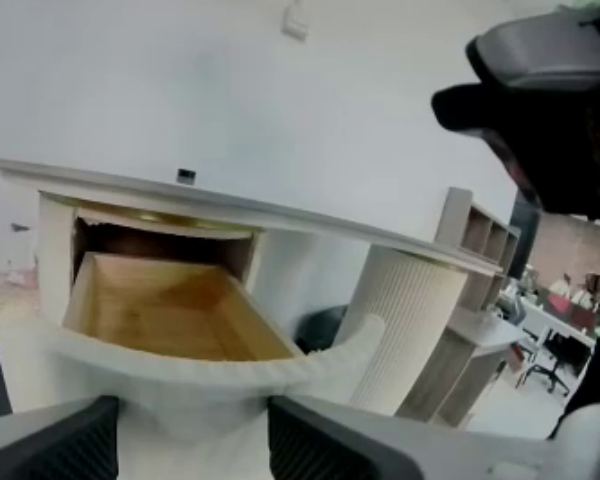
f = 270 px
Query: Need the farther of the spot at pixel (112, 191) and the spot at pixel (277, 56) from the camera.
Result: the spot at pixel (277, 56)
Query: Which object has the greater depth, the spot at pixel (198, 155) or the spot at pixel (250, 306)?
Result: the spot at pixel (198, 155)
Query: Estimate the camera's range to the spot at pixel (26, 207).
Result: about 50.0 centimetres
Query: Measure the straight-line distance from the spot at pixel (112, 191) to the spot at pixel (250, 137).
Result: about 69.5 centimetres
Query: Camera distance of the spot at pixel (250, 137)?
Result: about 82.0 centimetres
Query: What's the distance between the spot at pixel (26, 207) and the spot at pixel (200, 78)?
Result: about 63.9 centimetres
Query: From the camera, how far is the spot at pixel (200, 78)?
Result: about 69.9 centimetres
